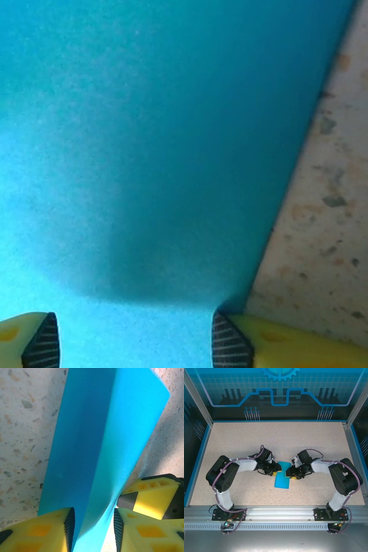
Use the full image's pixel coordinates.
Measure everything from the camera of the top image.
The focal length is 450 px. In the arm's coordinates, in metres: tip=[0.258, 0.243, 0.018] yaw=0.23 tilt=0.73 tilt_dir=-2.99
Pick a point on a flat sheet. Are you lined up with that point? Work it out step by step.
Flat sheet: at (107, 95)
Spot straight below the gripper: (165, 312)
Error right in the picture ≈ -0.013 m
Error up in the picture ≈ 0.046 m
Picture right, in the arm's axes = (cos(yaw), sin(yaw)) = (cos(0.23), sin(0.23)) = (0.974, 0.228)
Picture up, in the arm's axes = (-sin(yaw), cos(yaw)) = (-0.228, 0.974)
Move = error right × picture right + error up × picture up = -0.013 × (0.974, 0.228) + 0.046 × (-0.228, 0.974) = (-0.023, 0.042) m
Goal = tip + move = (0.258, 0.243) + (-0.023, 0.042) = (0.235, 0.285) m
Length of the move = √((-0.023)² + 0.042²) = 0.048 m
Lined up (within 0.02 m)? 0.048 ≥ 0.02, so no
